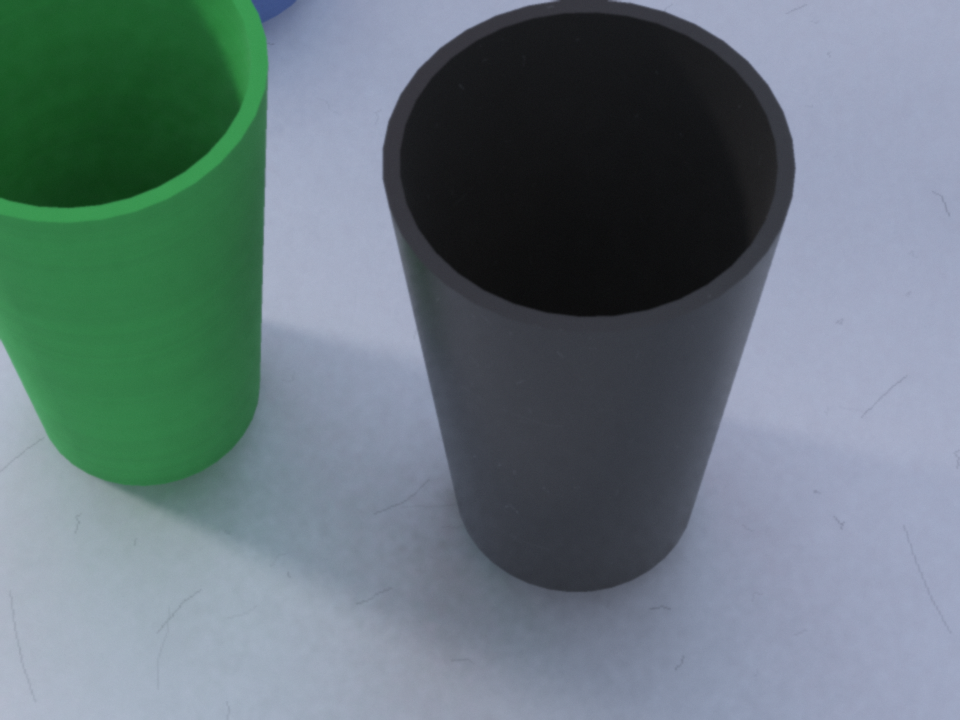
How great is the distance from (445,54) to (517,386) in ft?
0.195

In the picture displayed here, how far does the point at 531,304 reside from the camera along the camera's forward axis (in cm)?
53.3

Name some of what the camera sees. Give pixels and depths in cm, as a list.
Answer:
- cup [584,221]: 51.6 cm

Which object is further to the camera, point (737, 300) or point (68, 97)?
point (68, 97)

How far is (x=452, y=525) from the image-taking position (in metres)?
0.544

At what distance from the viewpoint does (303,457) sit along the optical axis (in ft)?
1.815

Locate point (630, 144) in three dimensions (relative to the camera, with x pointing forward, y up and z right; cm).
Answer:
(49.6, 4.0, 2.8)

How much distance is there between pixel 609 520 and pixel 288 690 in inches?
2.89

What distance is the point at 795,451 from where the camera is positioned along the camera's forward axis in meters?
0.553

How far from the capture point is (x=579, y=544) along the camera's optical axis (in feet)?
1.687

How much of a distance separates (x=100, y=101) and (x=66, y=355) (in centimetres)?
5.4

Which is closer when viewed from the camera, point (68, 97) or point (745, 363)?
point (68, 97)

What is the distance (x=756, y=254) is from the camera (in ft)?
1.456

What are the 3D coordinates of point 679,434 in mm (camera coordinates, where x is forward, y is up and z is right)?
(483, -13, 36)

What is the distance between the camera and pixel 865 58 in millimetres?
607

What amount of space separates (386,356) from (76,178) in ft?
0.251

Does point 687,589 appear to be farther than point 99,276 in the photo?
Yes

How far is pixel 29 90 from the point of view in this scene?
0.512 m
